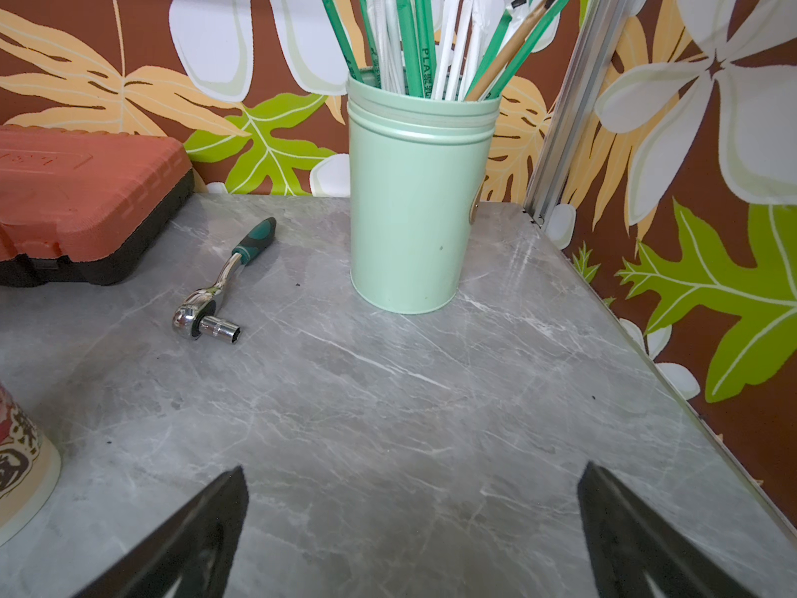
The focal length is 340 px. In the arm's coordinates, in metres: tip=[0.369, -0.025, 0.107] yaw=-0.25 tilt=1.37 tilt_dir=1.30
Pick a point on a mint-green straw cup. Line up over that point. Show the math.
Mint-green straw cup: pixel (415, 208)
Going straight down, the gripper lands at: (385, 594)
Offset right in the image ~ 0.006 m
Offset up in the image ~ 0.175 m
Image right, in the arm's axes = (cos(yaw), sin(yaw)) = (cos(-0.25), sin(-0.25)) = (0.969, -0.247)
Image up, in the arm's axes = (-sin(yaw), cos(yaw)) = (0.247, 0.969)
Move = offset right * image right + offset up * image up = 0.006 * (0.969, -0.247) + 0.175 * (0.247, 0.969) = (0.049, 0.168) m
Target = tip + move = (0.369, -0.025) + (0.049, 0.168) = (0.418, 0.143) m
Length of the move = sqrt(0.049**2 + 0.168**2) = 0.175 m
Already lined up (within 0.02 m)? 0.175 >= 0.02, so no
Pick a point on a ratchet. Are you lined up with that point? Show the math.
Ratchet: pixel (193, 315)
Going straight down, the gripper lands at: (385, 594)
Offset right in the image ~ -0.145 m
Offset up in the image ~ 0.134 m
Image right, in the arm's axes = (cos(yaw), sin(yaw)) = (cos(-0.25), sin(-0.25)) = (0.969, -0.247)
Image up, in the arm's axes = (-sin(yaw), cos(yaw)) = (0.247, 0.969)
Move = offset right * image right + offset up * image up = -0.145 * (0.969, -0.247) + 0.134 * (0.247, 0.969) = (-0.107, 0.166) m
Target = tip + move = (0.369, -0.025) + (-0.107, 0.166) = (0.262, 0.141) m
Length of the move = sqrt((-0.107)**2 + 0.166**2) = 0.197 m
Lined up (within 0.02 m)? 0.197 >= 0.02, so no
